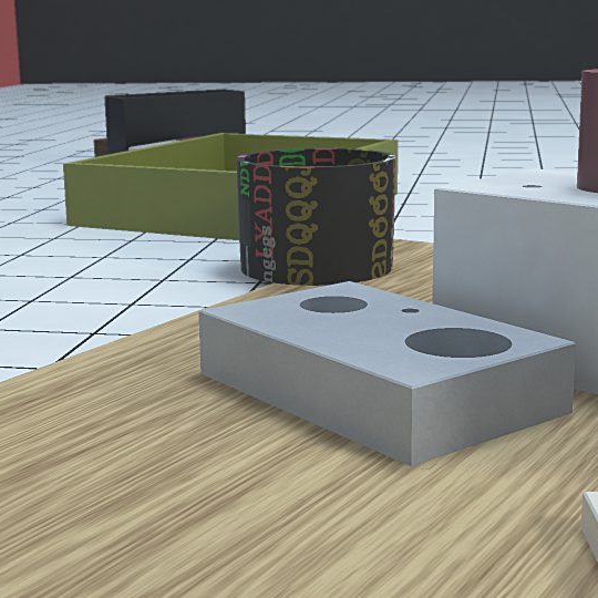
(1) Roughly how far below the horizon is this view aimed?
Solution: 14°
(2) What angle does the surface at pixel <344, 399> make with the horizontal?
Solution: 90°
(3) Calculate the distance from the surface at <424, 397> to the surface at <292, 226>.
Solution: 0.19 m
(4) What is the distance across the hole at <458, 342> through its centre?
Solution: 0.03 m
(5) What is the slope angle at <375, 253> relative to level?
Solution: 88°
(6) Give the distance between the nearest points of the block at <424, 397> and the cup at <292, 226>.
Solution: 0.08 m
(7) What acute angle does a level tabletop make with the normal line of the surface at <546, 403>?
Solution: 0°
